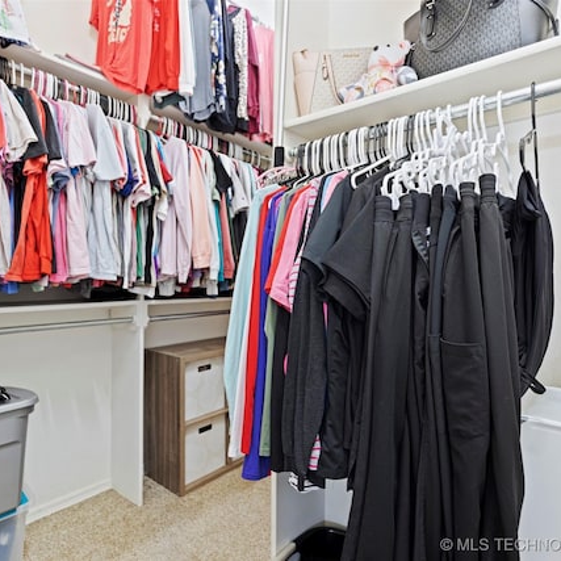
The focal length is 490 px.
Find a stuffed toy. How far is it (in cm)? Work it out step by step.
Position in the image: (381, 72)
Edges: (342, 101), (410, 49)
Span in the image = √((410 - 342)² + (101 - 49)²) = 86 px
True span ≈ 22.6 cm
Depth = focal length · true span / span in the image = 490 · 22.6 / 86 = 128.8 cm
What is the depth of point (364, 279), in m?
0.933
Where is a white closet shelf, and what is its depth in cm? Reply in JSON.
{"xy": [505, 71], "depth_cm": 108.1}
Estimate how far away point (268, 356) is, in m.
1.103
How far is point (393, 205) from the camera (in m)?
0.985
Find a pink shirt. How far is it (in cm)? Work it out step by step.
Position in the image: (75, 191)
Edges: (75, 280), (78, 105)
Span in the image = √((78 - 75)² + (280 - 105)²) = 175 px
True span ≈ 55.0 cm
Depth = focal length · true span / span in the image = 490 · 55.0 / 175 = 154.0 cm
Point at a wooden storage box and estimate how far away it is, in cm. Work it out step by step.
Position in the image: (185, 414)
Edges: (183, 494), (187, 343)
Span in the image = √((187 - 183)² + (494 - 343)²) = 151 px
True span ≈ 63.9 cm
Depth = focal length · true span / span in the image = 490 · 63.9 / 151 = 207.4 cm
